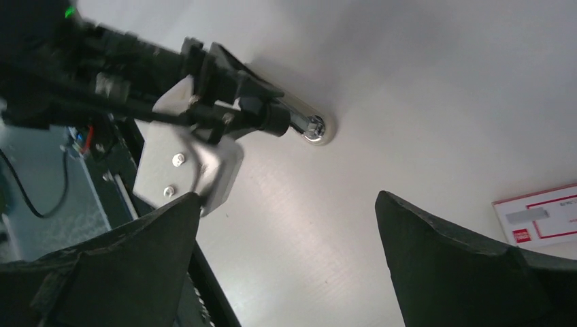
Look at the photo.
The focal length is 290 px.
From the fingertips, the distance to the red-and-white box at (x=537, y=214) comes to 20.6 cm.
